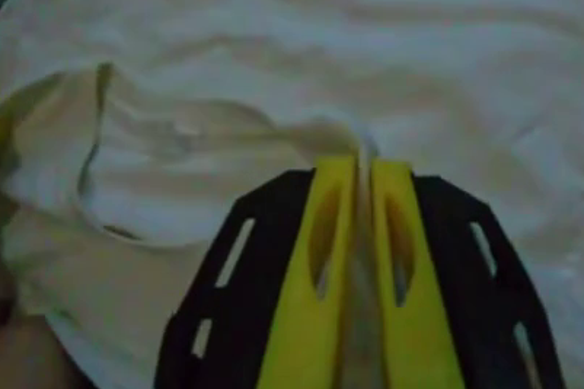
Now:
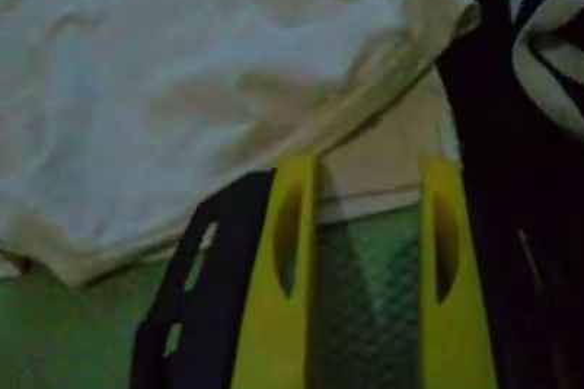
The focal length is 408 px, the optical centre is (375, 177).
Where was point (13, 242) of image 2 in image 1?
moved
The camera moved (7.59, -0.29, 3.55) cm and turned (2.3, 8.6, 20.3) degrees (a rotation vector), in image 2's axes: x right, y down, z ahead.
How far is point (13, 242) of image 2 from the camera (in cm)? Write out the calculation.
Same point in image 1: it moved, so can't triangulate
Depth by eye ≈ 17.0 cm
